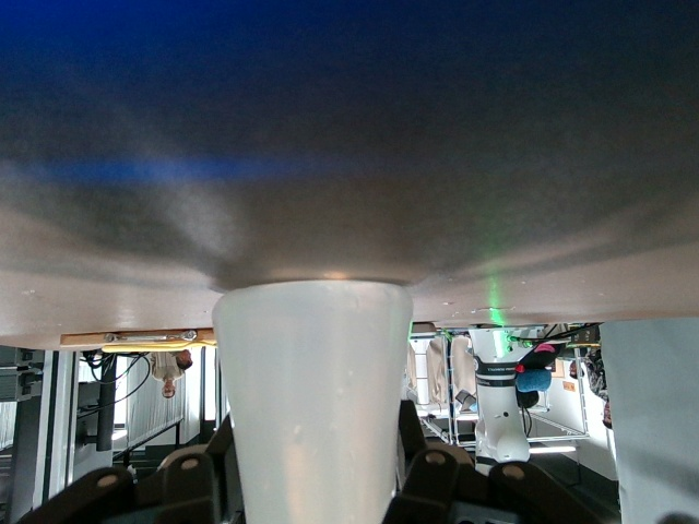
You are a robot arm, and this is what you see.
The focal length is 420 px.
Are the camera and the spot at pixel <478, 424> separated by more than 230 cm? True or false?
false
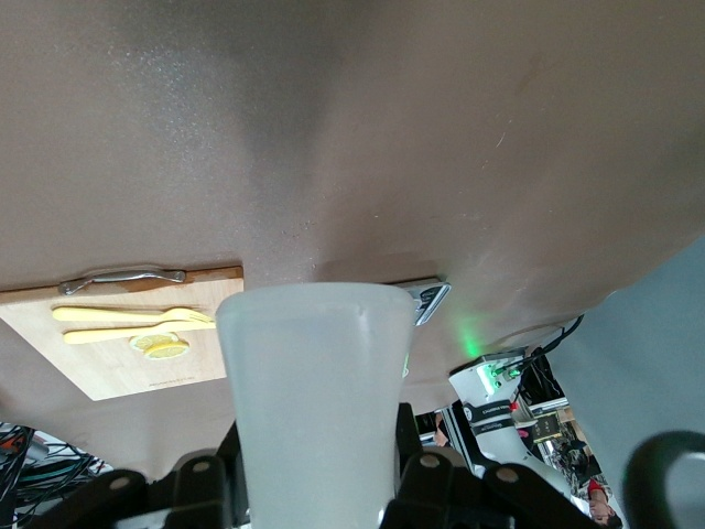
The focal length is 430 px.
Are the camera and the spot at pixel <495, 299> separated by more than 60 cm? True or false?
true
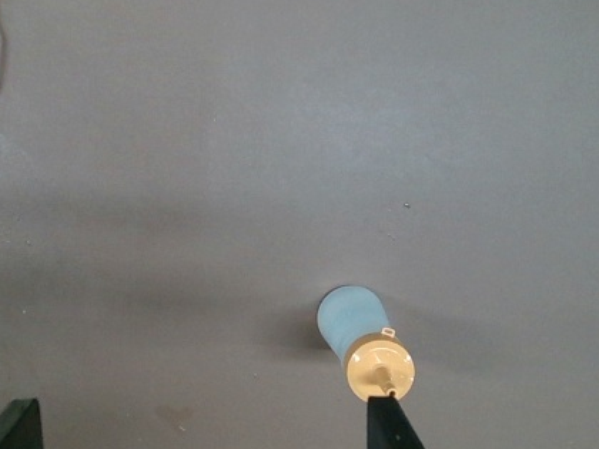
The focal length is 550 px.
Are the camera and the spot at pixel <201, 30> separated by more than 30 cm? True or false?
true
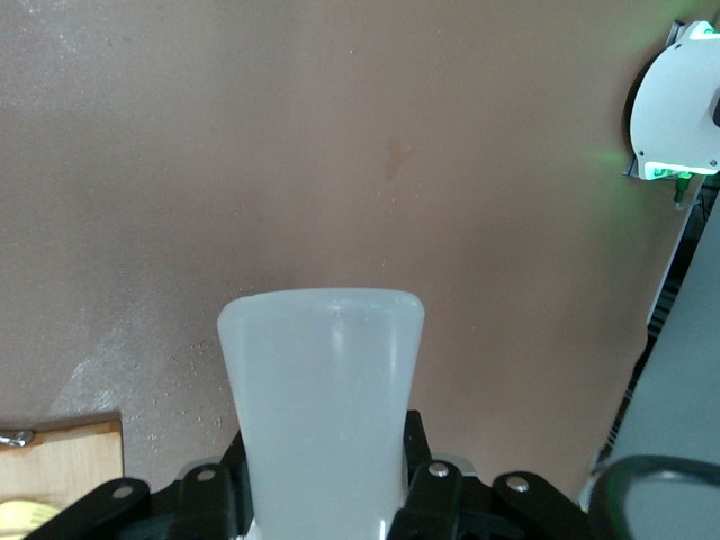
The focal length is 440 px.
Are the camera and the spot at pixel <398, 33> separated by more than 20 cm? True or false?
true
